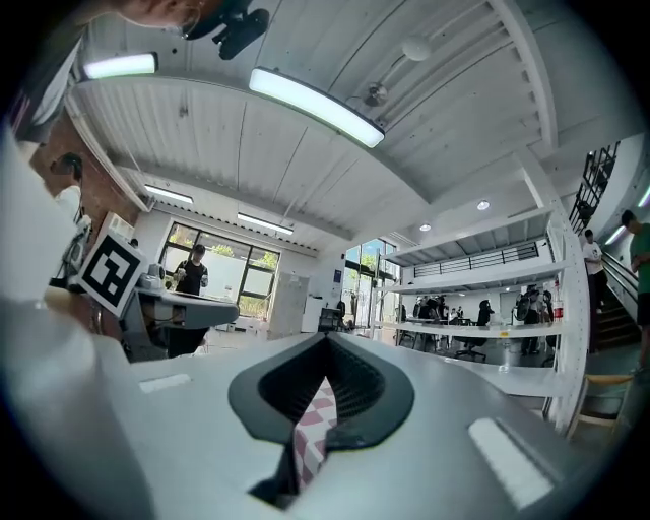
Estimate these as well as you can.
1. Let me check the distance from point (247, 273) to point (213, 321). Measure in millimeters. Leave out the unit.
4583
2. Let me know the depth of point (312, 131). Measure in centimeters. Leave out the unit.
136.5
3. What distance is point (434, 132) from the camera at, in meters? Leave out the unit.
1.093
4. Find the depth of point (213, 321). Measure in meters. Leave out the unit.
0.139
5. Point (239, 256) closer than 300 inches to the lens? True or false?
true
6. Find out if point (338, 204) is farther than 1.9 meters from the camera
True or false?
true
